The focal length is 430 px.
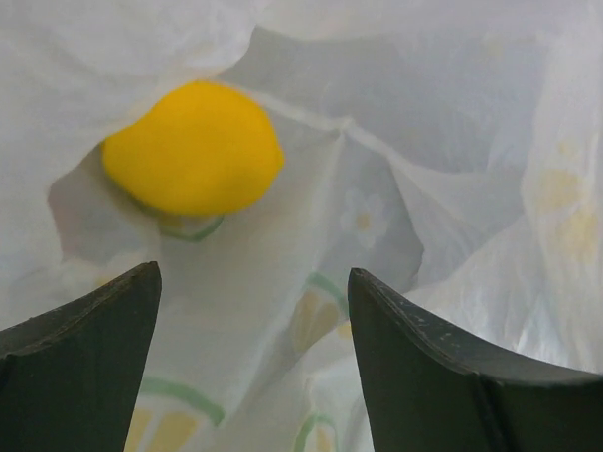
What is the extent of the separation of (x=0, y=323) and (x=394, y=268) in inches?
9.17

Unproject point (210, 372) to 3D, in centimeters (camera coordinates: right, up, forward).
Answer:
(-5.1, -8.1, 23.5)

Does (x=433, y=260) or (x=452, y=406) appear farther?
(x=433, y=260)

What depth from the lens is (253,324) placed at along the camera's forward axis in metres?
0.249

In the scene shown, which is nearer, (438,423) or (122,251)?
(438,423)

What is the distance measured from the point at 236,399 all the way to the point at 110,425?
14.5cm

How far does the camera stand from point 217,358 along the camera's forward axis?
9.34 inches

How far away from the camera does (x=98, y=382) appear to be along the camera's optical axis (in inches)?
3.74

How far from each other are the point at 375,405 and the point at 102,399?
69 mm

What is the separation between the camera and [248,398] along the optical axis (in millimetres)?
243

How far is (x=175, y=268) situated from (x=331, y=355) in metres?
0.109

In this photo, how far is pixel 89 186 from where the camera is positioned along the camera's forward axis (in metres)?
0.214

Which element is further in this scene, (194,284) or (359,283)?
(194,284)

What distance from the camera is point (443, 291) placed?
1.012 feet

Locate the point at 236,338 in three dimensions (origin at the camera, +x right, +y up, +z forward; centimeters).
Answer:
(-3.7, -6.4, 24.4)

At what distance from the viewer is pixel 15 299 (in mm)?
193

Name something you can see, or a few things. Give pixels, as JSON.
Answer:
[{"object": "yellow fake fruit", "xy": [194, 149]}]

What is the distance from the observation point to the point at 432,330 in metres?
0.093
